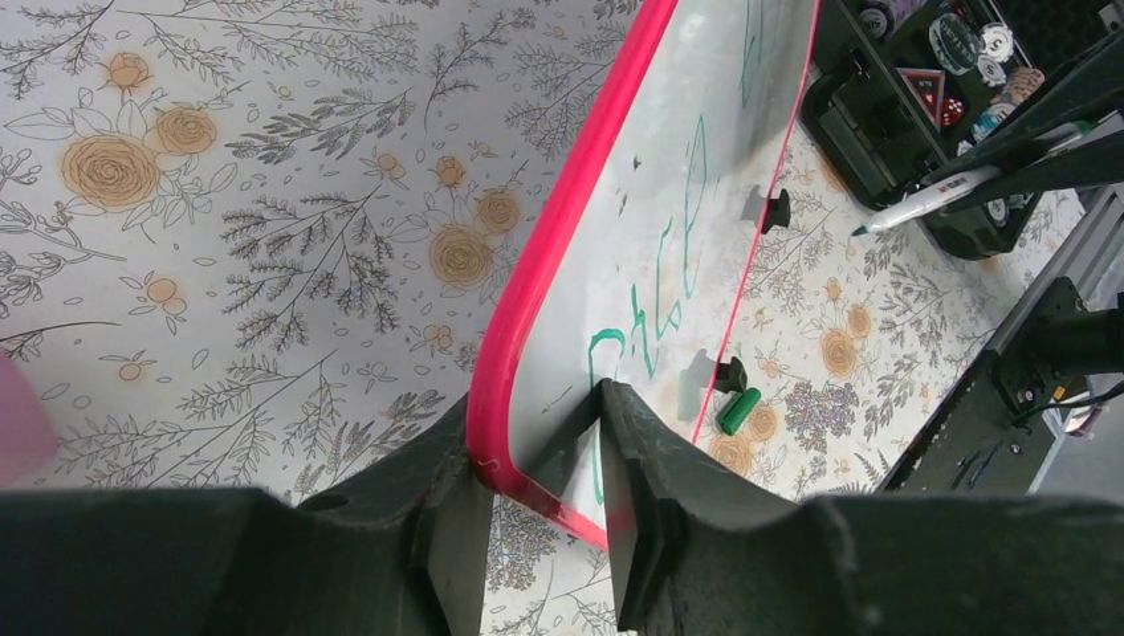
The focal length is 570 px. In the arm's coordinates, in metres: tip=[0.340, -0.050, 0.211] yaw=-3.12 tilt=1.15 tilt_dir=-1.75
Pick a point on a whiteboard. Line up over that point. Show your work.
Whiteboard: at (622, 294)
Going straight down, the gripper lands at: (556, 395)
Gap right in the picture: about 0.009 m
Gap up in the picture: about 0.023 m
Picture right, in the arm's axes = (cos(yaw), sin(yaw)) = (cos(-3.12), sin(-3.12)) = (-1.000, -0.022)
Picture up, in the arm's axes = (-sin(yaw), cos(yaw)) = (0.022, -1.000)
Move = gap right * picture right + gap up * picture up = 0.009 * (-1.000, -0.022) + 0.023 * (0.022, -1.000) = (-0.008, -0.023) m
New position = tip + move = (0.340, -0.050) + (-0.008, -0.023) = (0.332, -0.073) m
Length of the move = sqrt((-0.008)^2 + (-0.023)^2) = 0.024 m
Lined up to begin with (within 0.02 m)? 0.024 >= 0.02, so no
